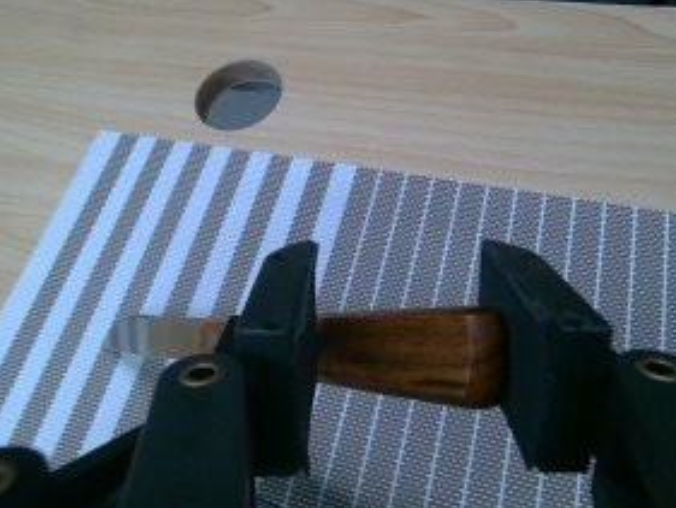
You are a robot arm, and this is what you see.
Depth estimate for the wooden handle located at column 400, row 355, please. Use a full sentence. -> The distance from the camera to the wooden handle located at column 400, row 355 is 92 mm.
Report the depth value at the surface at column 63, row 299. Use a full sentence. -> The estimated depth of the surface at column 63, row 299 from the camera is 254 mm.
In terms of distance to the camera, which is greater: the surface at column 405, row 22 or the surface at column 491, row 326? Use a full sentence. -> Of the surface at column 405, row 22 and the surface at column 491, row 326, the camera is farther from the surface at column 405, row 22.
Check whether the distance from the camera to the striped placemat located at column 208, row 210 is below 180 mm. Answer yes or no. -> no
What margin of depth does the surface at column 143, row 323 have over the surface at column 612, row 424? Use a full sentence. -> The depth gap between the surface at column 612, row 424 and the farther surface at column 143, row 323 is 158 mm.
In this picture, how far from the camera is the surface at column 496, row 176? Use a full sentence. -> Judging by eye, the surface at column 496, row 176 is 242 mm from the camera.
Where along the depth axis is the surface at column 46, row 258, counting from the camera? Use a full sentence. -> The photo places the surface at column 46, row 258 at a depth of 265 mm.
